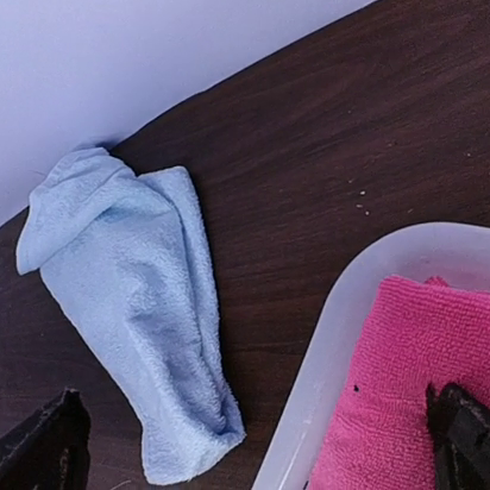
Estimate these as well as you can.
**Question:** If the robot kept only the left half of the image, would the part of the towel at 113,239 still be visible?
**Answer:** Yes.

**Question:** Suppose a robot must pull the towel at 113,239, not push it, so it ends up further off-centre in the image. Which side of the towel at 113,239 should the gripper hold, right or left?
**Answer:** Left.

